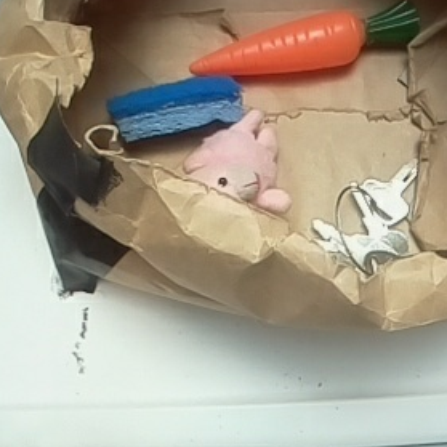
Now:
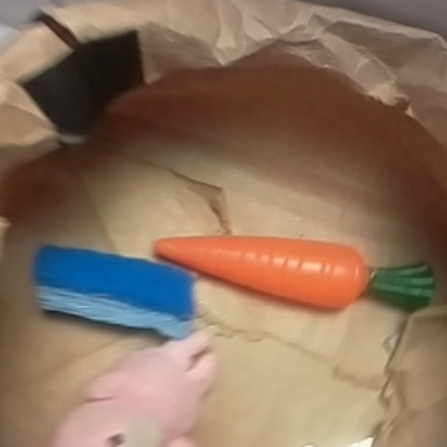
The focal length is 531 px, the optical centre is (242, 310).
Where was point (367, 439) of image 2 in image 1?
[413, 158]
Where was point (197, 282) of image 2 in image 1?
[234, 82]
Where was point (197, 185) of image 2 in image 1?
[204, 15]
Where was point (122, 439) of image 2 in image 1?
[227, 181]
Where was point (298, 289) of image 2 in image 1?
[314, 58]
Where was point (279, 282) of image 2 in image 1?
[297, 58]
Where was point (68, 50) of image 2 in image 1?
out of view
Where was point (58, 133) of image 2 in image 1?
out of view
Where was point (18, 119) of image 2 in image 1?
out of view
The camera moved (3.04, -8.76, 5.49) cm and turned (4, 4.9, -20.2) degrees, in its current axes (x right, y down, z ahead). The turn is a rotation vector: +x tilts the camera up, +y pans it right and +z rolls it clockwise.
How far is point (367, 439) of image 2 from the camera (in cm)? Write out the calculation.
Same point in image 1: (413, 158)
Lens distortion: small
Corrected for the turn = (413, 158) rotated by (-4, -4.9, 20.2) degrees = (397, 258)
Disparity in y = 258 - 439 = -181 px
Pixels from centre = 258 - 310 = -52 px
Depth = (focal length * move down - pixels from centre * move ahead) / disparity = (531 * (-8.76) - (-52) * 5.49) / (-181) = (-4651.56 - (-285.48)) / (-181) = -4366.08 / (-181) = 24.1 cm
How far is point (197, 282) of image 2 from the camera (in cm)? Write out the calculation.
Same point in image 1: (234, 82)
Lens distortion: small
Corrected for the turn = (234, 82) rotated by (-4, -4.9, 20.2) degrees = (261, 127)
Disparity in y = 127 - 282 = -155 px
Pixels from centre = 127 - 310 = -183 px
Depth = (focal length * move down - pixels from centre * move ahead) / disparity = (531 * (-8.76) - (-183) * 5.49) / (-155) = (-4651.56 - (-1004.67)) / (-155) = -3646.89 / (-155) = 23.5 cm
